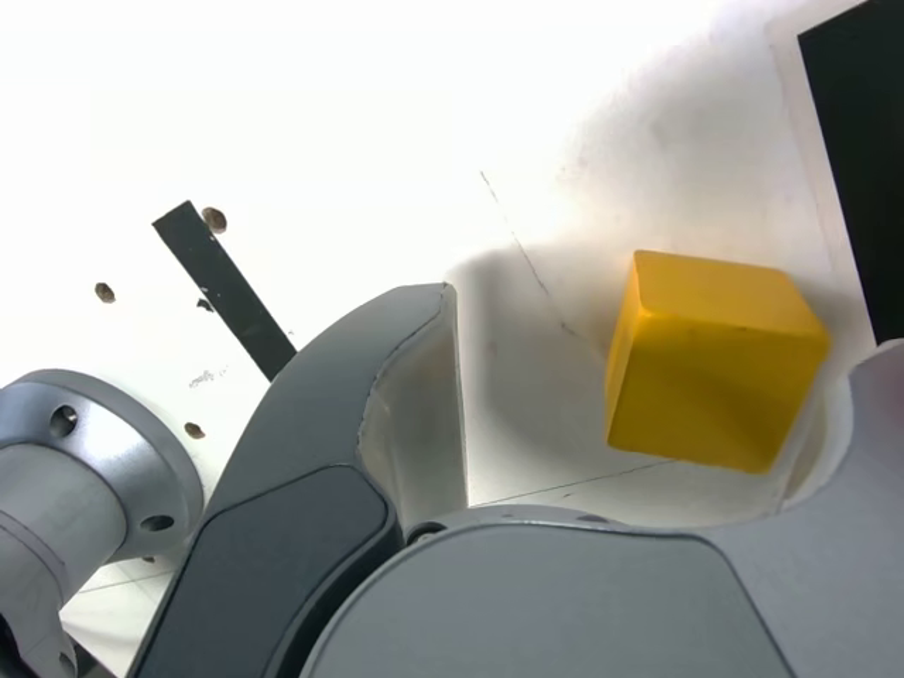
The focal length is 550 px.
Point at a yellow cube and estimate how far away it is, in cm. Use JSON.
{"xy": [714, 359], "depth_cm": 12.4}
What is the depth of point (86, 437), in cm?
22.9
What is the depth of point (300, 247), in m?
0.181
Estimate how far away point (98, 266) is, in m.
0.205
